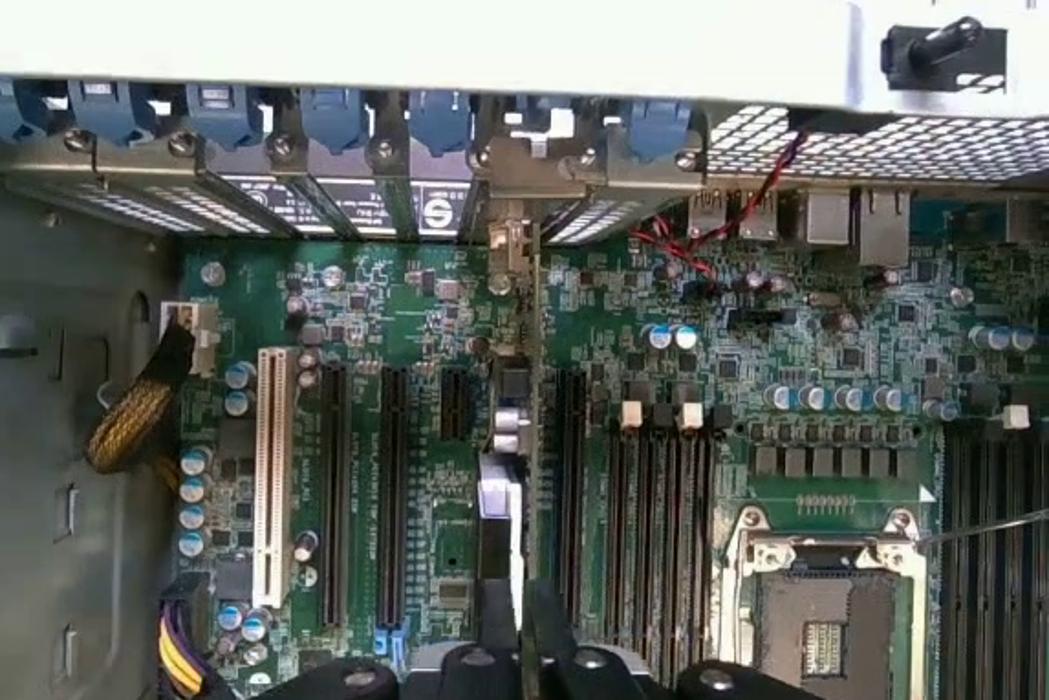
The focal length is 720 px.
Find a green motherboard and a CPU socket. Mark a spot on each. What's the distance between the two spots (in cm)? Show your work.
Green motherboard: at (429, 288), depth ≈ 25.4 cm
CPU socket: at (821, 627), depth ≈ 25.7 cm
Difference in the image plane ≈ 18.6 cm
Depth difference = 25.7 - 25.4 = 0.3 cm
Total distance = √(difference in the image plane² + depth difference²) = √(18.6² + 0.3²) = 18.6 cm
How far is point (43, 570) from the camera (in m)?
0.18
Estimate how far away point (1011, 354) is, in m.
0.26
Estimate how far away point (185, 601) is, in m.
0.23
